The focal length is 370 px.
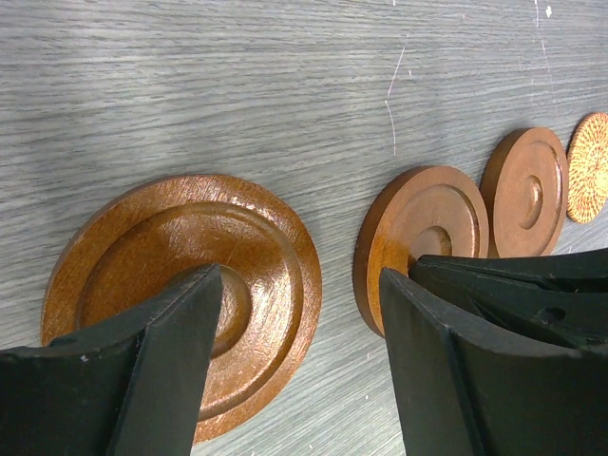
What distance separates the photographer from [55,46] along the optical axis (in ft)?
0.37

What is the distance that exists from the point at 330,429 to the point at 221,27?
8.13 inches

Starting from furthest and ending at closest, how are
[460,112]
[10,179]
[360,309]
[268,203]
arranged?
[460,112] > [360,309] > [268,203] > [10,179]

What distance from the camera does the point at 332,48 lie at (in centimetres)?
17.0

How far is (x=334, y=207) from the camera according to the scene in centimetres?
18.5

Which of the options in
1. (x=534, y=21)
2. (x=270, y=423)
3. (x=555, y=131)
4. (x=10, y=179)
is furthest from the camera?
(x=555, y=131)

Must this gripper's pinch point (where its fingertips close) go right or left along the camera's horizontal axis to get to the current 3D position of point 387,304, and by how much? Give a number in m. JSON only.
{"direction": "right", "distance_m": 0.031}

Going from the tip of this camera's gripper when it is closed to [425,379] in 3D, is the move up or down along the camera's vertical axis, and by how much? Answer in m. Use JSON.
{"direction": "down", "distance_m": 0.020}

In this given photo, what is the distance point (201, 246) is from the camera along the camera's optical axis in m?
0.14

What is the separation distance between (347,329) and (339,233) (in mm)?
54

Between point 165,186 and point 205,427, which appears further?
point 205,427

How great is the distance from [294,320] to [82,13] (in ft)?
0.45

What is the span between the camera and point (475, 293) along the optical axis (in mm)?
179

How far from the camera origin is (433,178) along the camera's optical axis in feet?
0.68

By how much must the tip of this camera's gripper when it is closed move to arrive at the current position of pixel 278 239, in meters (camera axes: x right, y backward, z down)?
(-0.009, -0.008, -0.013)

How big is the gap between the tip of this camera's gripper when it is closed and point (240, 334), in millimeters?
37

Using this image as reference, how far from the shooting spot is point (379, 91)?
18.9cm

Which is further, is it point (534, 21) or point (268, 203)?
point (534, 21)

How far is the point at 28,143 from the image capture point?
11.4cm

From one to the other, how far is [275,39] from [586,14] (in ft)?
0.95

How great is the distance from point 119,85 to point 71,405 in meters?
0.11

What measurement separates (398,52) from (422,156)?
0.06 metres

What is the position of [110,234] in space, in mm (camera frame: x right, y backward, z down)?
(-64, -122, 2)

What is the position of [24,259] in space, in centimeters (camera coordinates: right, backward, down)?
(-9.0, -11.8, 1.0)

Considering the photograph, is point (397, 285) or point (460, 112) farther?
point (460, 112)

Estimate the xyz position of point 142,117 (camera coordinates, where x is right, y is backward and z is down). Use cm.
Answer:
(-5.7, -13.1, -4.0)

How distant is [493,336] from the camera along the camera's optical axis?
77 millimetres
